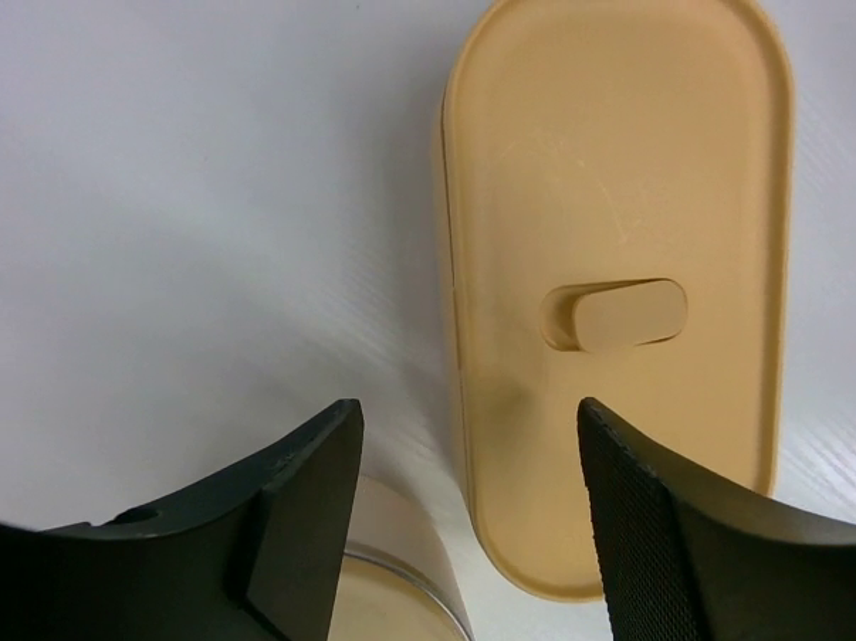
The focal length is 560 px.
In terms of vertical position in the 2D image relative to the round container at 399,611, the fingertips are further up.
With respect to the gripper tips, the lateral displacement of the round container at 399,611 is 0.017 m to the left.
